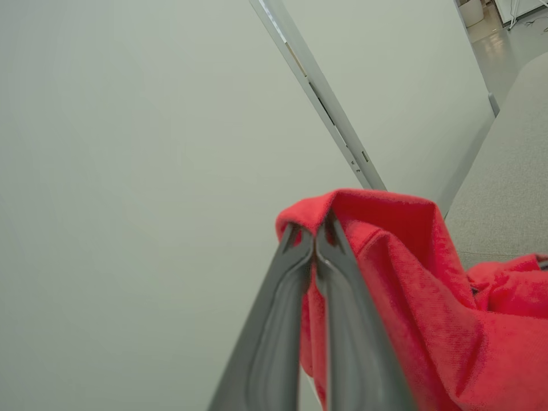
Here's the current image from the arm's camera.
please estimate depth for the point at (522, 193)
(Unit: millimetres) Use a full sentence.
Along the camera's viewing axis, the point at (522, 193) is 462 millimetres out.
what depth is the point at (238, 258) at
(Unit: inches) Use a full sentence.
The camera sees the point at (238, 258) at a depth of 22.9 inches.
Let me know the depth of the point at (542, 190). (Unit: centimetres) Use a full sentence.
From the viewpoint of this photo, the point at (542, 190) is 43.7 centimetres away.
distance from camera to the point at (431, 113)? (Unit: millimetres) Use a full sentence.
Measured from the camera, the point at (431, 113) is 936 millimetres away.
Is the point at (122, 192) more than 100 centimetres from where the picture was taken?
nope
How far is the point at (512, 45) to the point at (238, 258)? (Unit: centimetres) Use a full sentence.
The estimated distance from the point at (238, 258) to the point at (512, 45) is 342.6 centimetres.
